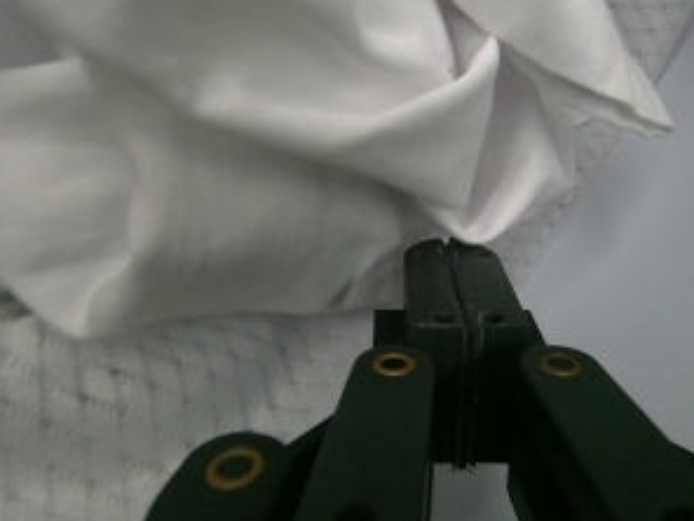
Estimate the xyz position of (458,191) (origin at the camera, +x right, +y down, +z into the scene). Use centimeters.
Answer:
(2.0, -1.3, 9.2)

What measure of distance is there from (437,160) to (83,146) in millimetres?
66

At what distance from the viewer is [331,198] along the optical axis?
9.4cm

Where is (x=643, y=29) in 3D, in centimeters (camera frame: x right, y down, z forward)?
(9.4, -7.4, 15.2)

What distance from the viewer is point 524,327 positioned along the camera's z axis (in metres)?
0.076

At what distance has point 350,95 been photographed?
90 millimetres

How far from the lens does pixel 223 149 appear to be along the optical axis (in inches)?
3.63

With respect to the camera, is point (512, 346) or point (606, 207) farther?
point (606, 207)

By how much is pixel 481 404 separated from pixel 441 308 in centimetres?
1.6

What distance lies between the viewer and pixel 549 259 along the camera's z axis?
0.121 m

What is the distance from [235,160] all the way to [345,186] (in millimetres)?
20

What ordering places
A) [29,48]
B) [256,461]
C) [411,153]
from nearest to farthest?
[256,461], [411,153], [29,48]

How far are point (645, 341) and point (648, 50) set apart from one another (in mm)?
96

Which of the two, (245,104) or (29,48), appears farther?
(29,48)

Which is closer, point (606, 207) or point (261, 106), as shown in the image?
point (261, 106)

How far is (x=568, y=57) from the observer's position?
89 millimetres

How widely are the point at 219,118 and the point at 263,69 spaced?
1.2 cm

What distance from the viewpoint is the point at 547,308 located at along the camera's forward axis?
0.116 metres

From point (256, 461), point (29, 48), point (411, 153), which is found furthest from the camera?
point (29, 48)

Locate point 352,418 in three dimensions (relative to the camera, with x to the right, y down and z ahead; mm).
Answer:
(1, 19, 62)

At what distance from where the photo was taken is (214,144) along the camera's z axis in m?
0.093

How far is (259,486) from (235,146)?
2.31 inches

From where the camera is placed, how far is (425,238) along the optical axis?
10.4 cm
